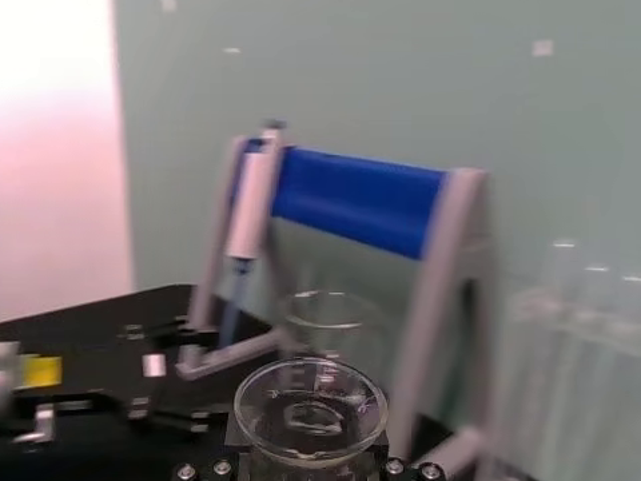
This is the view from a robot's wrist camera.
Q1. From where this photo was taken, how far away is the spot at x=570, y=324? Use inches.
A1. ~14.5 inches

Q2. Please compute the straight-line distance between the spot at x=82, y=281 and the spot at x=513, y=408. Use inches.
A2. ~35.0 inches

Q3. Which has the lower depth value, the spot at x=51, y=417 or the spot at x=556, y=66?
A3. The spot at x=51, y=417

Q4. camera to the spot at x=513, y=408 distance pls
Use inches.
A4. ~16.6 inches

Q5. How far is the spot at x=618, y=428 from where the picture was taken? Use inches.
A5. ~16.2 inches

